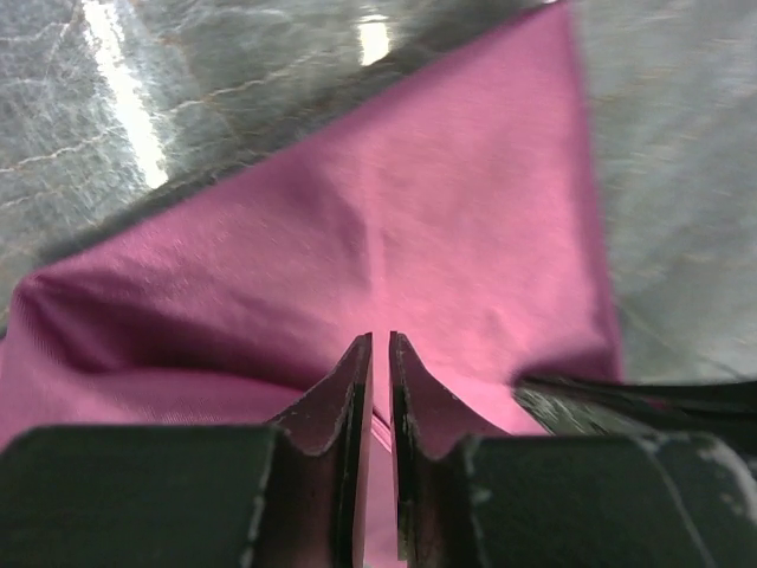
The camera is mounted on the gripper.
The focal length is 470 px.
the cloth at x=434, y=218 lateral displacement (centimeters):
right by 1.8
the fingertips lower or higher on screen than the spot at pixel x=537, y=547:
higher
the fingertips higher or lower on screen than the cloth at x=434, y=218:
lower
